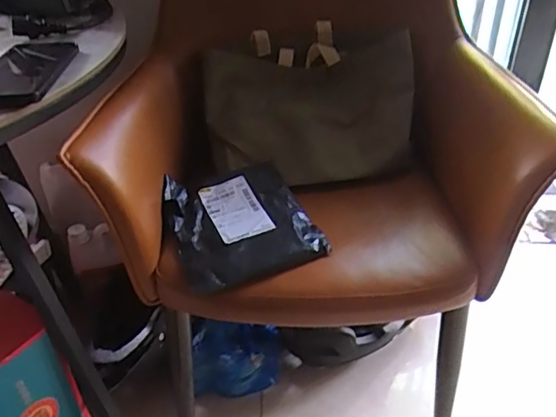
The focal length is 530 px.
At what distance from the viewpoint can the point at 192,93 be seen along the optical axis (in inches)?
33.22

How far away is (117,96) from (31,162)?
41.5 centimetres

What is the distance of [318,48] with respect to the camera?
2.897 ft

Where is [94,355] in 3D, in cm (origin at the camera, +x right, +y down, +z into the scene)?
(-34.9, 28.0, 101.0)

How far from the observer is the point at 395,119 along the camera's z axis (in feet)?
2.792

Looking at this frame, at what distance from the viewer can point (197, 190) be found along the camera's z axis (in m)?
0.789

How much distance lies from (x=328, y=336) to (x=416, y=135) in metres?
0.386

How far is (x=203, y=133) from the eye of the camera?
824 mm

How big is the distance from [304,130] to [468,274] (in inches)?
14.01

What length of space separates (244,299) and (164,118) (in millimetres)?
317

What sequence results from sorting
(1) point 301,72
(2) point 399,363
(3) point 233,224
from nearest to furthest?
(3) point 233,224 < (1) point 301,72 < (2) point 399,363

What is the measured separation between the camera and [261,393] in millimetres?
1026

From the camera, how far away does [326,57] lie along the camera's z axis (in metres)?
0.889

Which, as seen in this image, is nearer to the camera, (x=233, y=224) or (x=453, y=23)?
(x=233, y=224)

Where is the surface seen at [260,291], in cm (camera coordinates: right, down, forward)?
(-2.2, 10.5, 67.1)

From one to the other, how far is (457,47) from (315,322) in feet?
1.526

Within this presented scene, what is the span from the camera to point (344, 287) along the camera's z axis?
679 mm

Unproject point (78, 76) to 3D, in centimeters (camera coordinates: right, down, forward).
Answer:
(-21.3, -14.2, 56.6)

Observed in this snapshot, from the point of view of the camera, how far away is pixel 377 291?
0.677 meters

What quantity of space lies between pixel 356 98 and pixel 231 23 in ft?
0.777

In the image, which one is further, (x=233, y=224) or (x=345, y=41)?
(x=345, y=41)

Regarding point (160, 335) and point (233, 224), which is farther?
point (160, 335)

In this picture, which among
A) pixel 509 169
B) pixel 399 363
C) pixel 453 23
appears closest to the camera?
pixel 509 169
